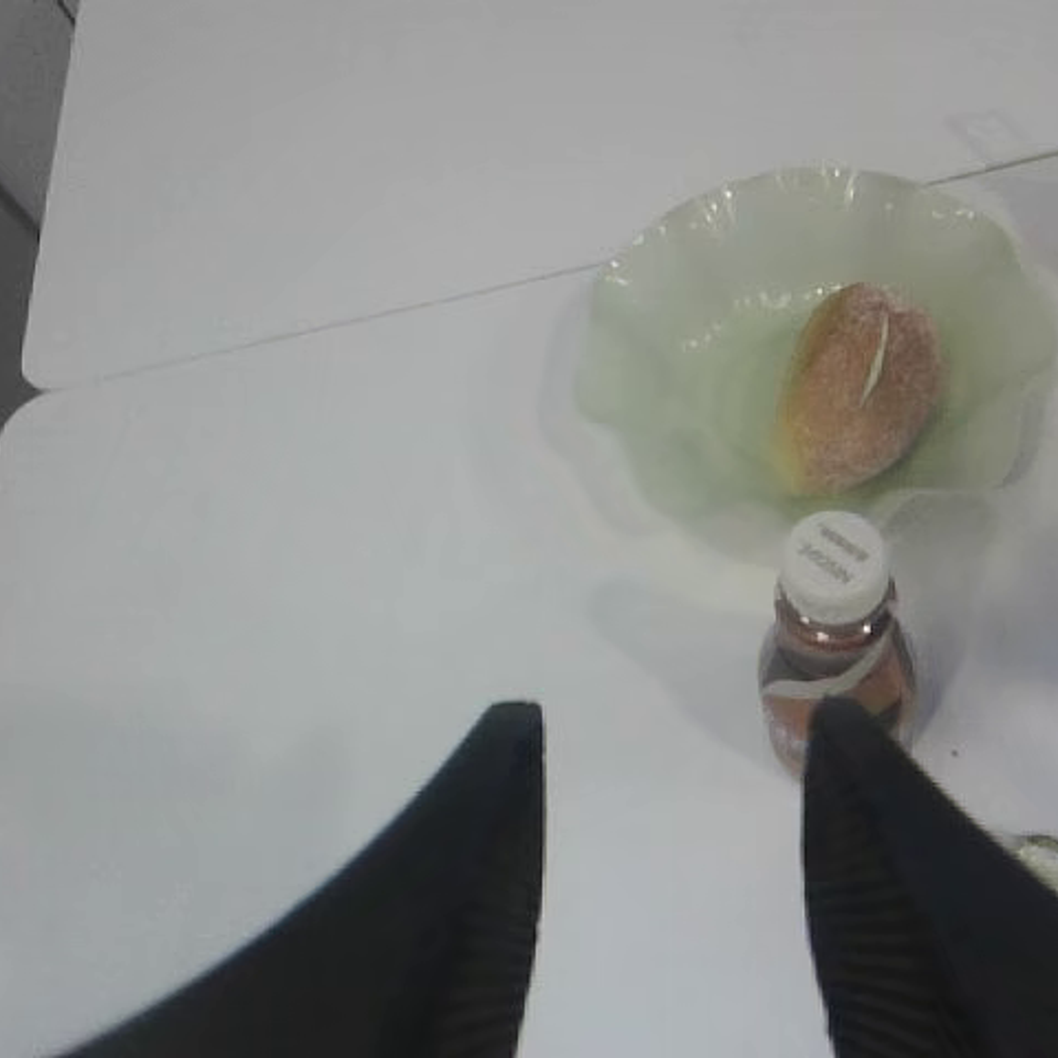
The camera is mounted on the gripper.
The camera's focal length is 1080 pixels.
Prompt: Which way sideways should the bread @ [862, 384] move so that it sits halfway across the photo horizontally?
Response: left

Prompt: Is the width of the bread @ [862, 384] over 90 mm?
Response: no

